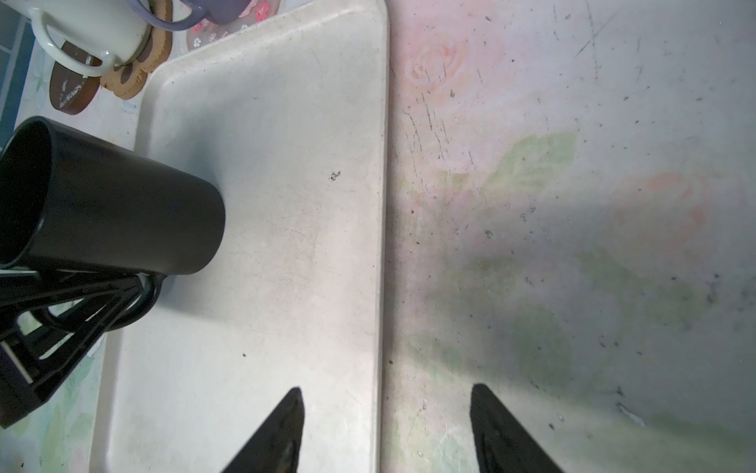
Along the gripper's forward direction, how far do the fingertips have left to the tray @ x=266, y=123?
Looks like 7.1 in.
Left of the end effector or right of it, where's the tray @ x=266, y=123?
Left for the tray @ x=266, y=123.
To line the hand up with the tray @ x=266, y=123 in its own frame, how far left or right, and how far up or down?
Move the gripper 3.7 in to the left and 2.9 in up.
